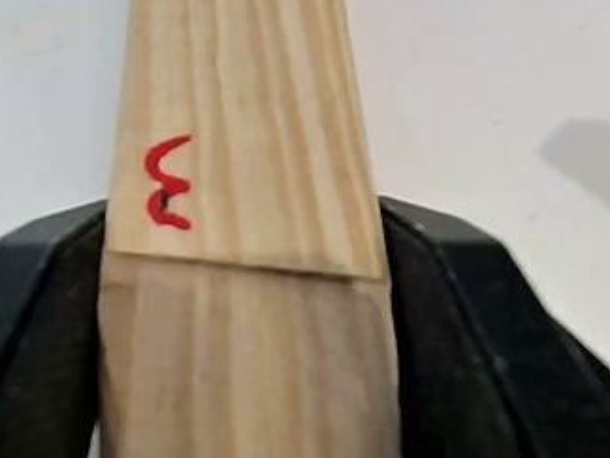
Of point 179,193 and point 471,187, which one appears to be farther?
point 471,187

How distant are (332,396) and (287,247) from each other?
20 millimetres

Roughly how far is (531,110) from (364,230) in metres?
0.05

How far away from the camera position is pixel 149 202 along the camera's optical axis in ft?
0.27

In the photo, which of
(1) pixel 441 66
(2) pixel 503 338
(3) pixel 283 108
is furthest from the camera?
(1) pixel 441 66

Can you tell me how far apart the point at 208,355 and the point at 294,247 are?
1.9 centimetres

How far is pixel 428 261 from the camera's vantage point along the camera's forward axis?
0.08 meters

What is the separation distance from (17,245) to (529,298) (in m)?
0.07

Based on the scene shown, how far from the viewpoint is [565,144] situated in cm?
10.7

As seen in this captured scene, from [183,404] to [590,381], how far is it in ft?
0.15

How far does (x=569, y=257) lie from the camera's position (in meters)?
0.10

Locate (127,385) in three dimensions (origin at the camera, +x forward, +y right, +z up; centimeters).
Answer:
(7.5, -2.4, -2.1)

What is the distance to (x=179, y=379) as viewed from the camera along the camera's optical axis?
75mm

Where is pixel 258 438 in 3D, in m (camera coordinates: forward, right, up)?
(0.074, -0.006, -0.026)

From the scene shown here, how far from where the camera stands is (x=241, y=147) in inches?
3.49

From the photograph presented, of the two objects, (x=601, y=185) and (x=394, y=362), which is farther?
(x=601, y=185)

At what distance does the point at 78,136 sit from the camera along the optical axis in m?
0.11

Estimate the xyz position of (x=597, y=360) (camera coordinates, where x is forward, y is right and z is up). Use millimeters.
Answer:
(67, 31, -14)

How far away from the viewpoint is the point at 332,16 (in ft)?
0.34

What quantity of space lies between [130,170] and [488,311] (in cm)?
5.4

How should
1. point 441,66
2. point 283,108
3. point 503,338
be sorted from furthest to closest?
point 441,66 > point 283,108 > point 503,338

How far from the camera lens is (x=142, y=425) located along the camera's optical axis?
7.4cm

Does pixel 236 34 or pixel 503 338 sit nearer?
pixel 503 338
